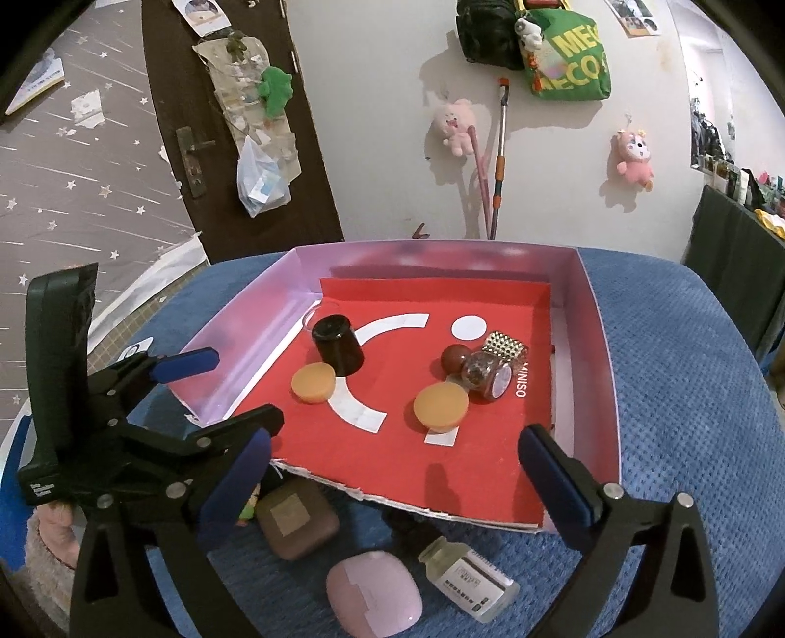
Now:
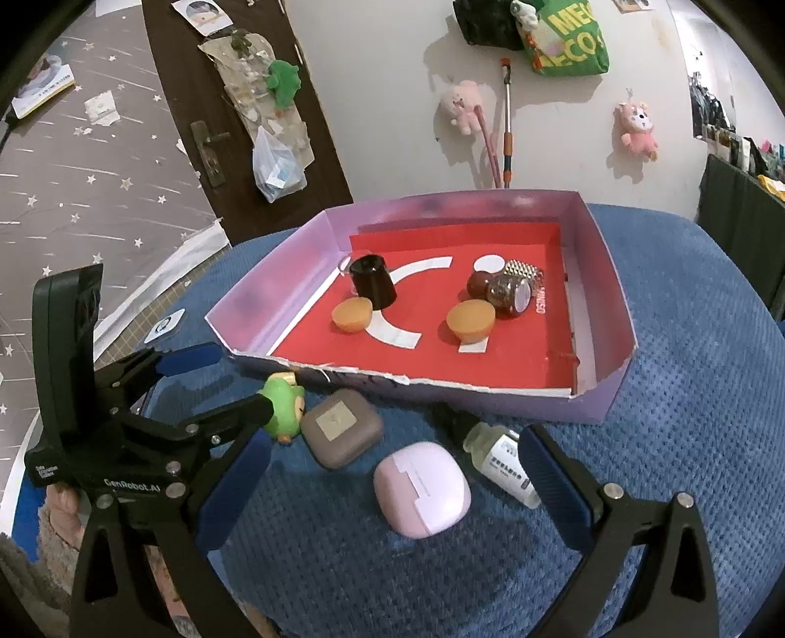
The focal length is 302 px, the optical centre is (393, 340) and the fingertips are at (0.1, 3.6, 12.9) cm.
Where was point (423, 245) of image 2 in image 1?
[398, 297]
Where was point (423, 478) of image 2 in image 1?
[374, 593]
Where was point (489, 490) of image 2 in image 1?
[442, 599]
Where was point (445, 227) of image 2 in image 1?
[423, 280]
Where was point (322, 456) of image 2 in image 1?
[275, 547]
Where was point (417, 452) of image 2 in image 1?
[370, 566]
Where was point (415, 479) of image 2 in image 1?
[365, 593]
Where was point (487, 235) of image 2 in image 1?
[469, 291]
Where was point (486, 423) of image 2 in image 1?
[447, 538]
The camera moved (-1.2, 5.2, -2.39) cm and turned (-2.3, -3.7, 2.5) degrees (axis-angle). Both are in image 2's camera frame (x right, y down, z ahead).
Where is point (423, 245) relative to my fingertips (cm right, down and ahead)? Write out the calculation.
Match in image 1: (398, 297)
Lens distortion: too large to triangulate
Depth by eye: about 34.1 cm
Right of the camera: about 3.6 cm
Down from the camera: about -11.2 cm
Offset = (right, down, depth) - fingertips = (3.6, -11.2, 34.1) - (0.1, 3.6, 12.9) = (3.5, -14.8, 21.2) cm
Between the fingers? no
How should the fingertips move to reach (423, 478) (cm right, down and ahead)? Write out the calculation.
Match in image 1: (374, 593)
Lens distortion: too large to triangulate
Depth by eye: about 13.9 cm
Right of the camera: about 1.5 cm
Down from the camera: about 6.9 cm
Offset = (right, down, depth) - fingertips = (1.5, 6.9, 13.9) - (0.1, 3.6, 12.9) = (1.4, 3.3, 1.0) cm
Between the fingers? no
